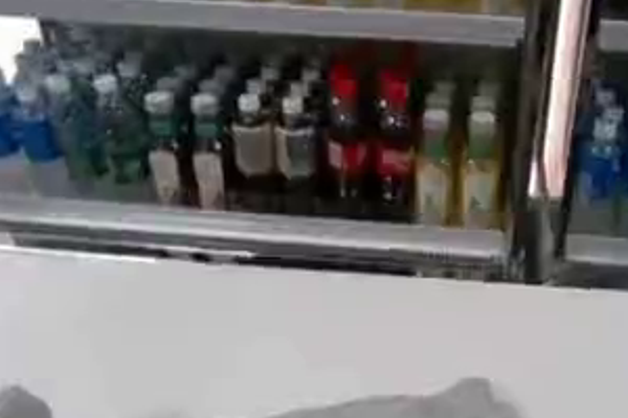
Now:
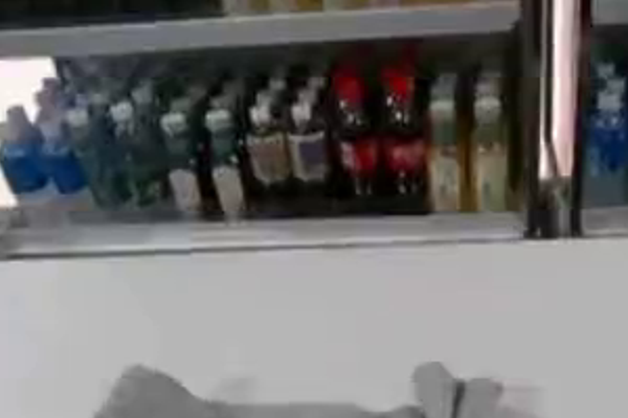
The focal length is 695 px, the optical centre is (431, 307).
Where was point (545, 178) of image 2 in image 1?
[533, 198]
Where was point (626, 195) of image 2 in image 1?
[614, 225]
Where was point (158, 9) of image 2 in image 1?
out of view
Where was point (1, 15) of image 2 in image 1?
out of view
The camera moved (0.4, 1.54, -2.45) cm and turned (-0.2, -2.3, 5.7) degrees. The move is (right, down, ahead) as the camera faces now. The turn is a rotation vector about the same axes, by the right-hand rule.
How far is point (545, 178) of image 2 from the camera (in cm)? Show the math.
In image 1: (533, 198)
Lens distortion: small
Corrected for the turn = (533, 198) rotated by (0.2, 2.3, -5.7) degrees = (550, 184)
Shift in y = 184 - 178 = 6 px, too small to triangulate
Depth by eye: about 101.4 cm
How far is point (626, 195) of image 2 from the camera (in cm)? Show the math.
In image 1: (614, 225)
Lens distortion: small
Corrected for the turn = (614, 225) rotated by (0.2, 2.3, -5.7) degrees = (635, 202)
Shift in x = 635 - 626 = 9 px, too small to triangulate
Depth by eye: about 109.8 cm
